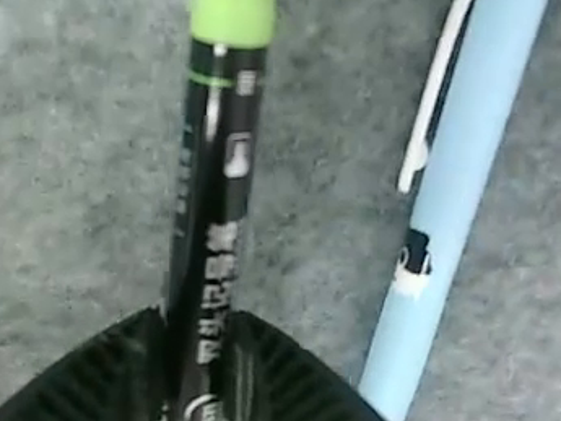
In this picture, how far from the camera is the green marker at (x=225, y=124) in millimetres? Number only.
109

Check whether the distance from the camera to the blue pen at (x=467, y=153) is below 100 mm.
No

Tell me how far into the scene pixel (x=43, y=186) sits, measured from the camera. (Unit: millimetres) Number only.
140

Depth of pixel (x=474, y=73) from the viewer in millimetres? Number only.
128

Along the viewing direction, how far away is pixel (x=295, y=254) in millimetres? Number only.
148

Tell me: pixel (x=472, y=361) or pixel (x=430, y=44), which is nearer the camera?
pixel (x=430, y=44)

Quick one: depth of pixel (x=355, y=260) in millimetres? Number only.
149

Looking at this photo, what's the depth of pixel (x=49, y=119) in millimetres? Number only.
135

